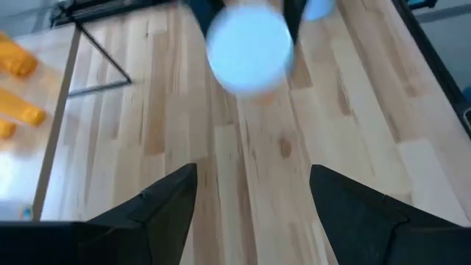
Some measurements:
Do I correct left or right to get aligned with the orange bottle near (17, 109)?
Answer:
left
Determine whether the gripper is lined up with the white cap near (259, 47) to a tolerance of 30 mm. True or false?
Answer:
false
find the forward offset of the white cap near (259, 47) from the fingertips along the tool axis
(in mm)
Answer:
43
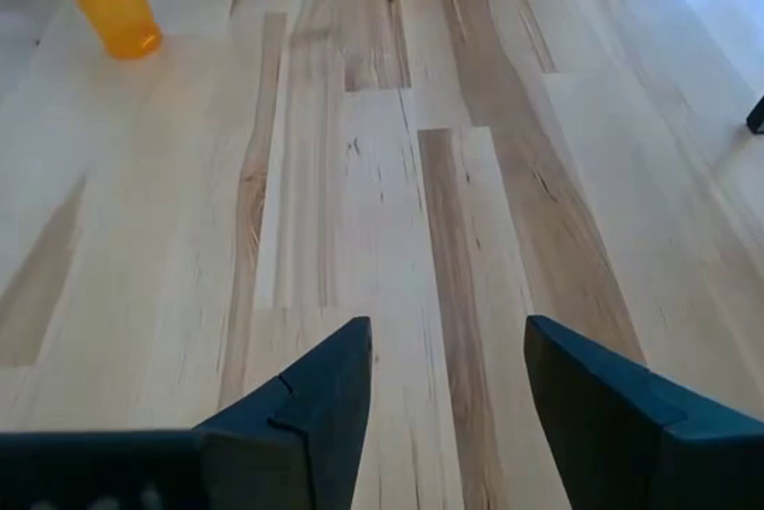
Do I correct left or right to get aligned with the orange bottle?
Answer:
left
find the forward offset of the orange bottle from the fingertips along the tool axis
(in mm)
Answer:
238
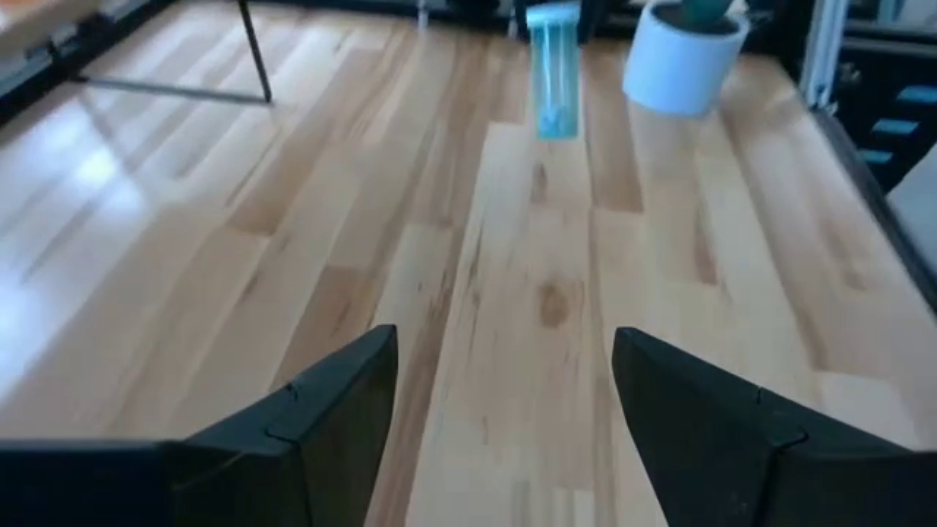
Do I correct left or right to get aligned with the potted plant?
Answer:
right
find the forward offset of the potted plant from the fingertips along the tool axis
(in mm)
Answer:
357
